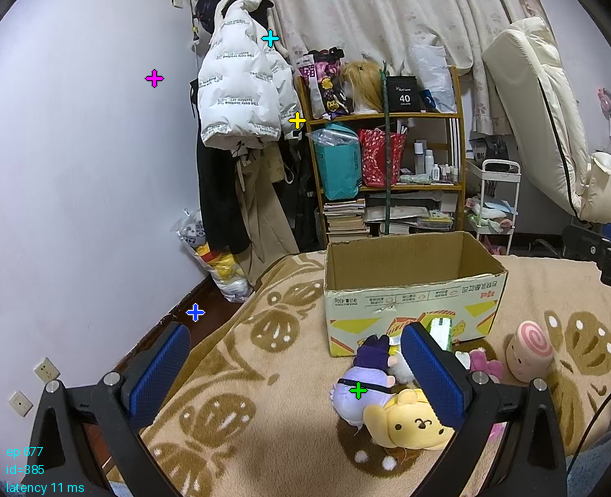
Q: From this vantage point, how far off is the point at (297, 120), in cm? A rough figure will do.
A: 92
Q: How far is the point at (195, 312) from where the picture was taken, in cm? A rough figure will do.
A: 119
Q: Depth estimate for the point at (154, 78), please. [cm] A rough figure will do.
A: 83
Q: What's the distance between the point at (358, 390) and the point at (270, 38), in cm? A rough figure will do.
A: 122
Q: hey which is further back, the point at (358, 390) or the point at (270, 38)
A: point at (270, 38)
